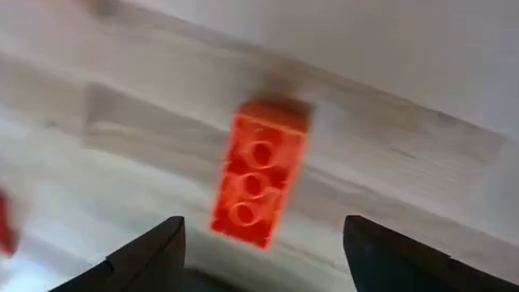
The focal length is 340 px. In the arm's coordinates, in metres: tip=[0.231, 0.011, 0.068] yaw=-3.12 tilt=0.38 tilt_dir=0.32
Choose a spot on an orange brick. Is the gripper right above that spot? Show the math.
Orange brick: at (256, 176)
Where the gripper would land: (292, 178)
Error right in the image ≈ -0.015 m
Error up in the image ≈ -0.001 m
Image right, in the arm's axes = (cos(yaw), sin(yaw)) = (cos(-3.12), sin(-3.12)) = (-1.000, -0.022)
Image up, in the arm's axes = (-sin(yaw), cos(yaw)) = (0.022, -1.000)
Move = error right × image right + error up × image up = -0.015 × (-1.000, -0.022) + (-0.001) × (0.022, -1.000) = (0.015, 0.001) m
Goal = tip + move = (0.231, 0.011) + (0.015, 0.001) = (0.246, 0.012) m
Distance to move = √(0.015² + 0.001²) = 0.015 m
Lined up (within 0.02 m)? 0.015 < 0.02, so yes
